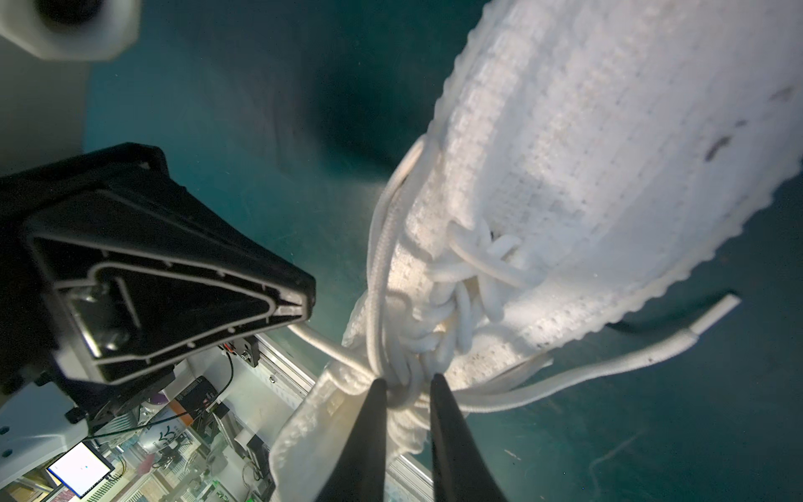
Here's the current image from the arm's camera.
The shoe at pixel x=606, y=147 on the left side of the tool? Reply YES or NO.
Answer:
NO
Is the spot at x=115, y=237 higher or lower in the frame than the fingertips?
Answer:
higher
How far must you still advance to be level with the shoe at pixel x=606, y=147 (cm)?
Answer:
~1.0cm
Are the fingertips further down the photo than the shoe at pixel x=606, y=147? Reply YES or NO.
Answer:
YES
